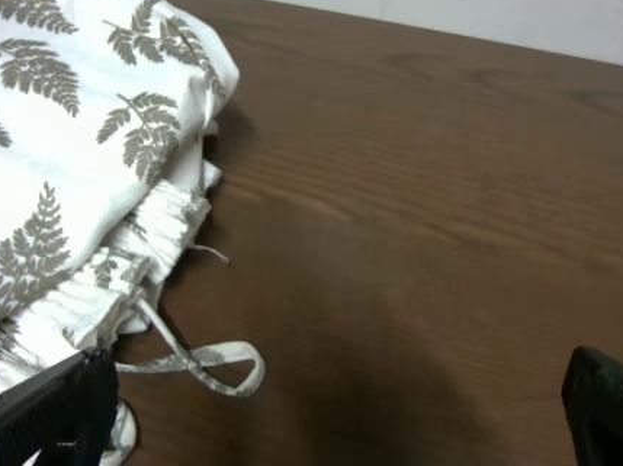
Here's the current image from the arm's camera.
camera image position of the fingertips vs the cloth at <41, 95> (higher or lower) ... Lower.
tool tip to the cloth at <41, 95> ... 22.9 centimeters.
